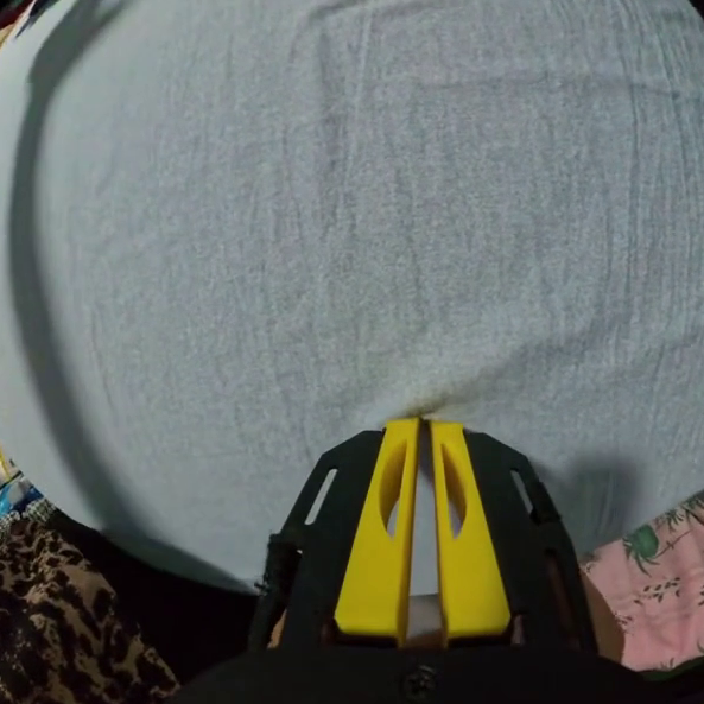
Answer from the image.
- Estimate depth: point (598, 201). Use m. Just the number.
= 0.129
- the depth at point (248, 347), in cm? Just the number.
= 19.0
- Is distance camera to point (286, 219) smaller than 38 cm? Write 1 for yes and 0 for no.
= 1
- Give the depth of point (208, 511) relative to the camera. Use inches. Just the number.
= 9.2
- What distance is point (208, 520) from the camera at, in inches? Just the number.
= 9.3
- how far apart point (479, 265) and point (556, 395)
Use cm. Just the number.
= 8.3
